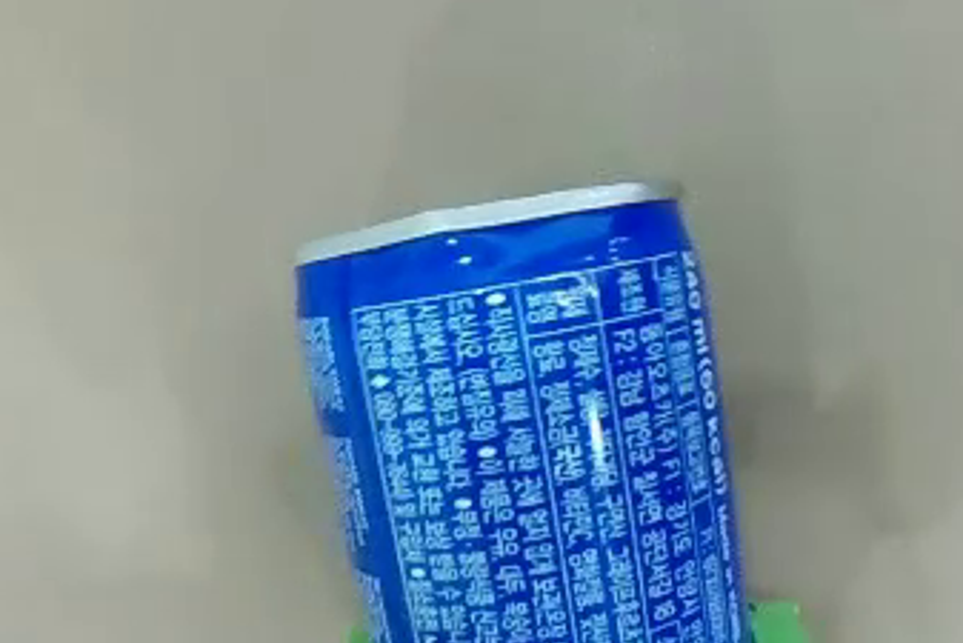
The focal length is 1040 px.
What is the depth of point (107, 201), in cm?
15.6
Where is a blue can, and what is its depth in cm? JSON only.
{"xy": [510, 355], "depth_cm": 10.0}
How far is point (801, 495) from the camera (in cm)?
13.9
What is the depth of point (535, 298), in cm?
10.0
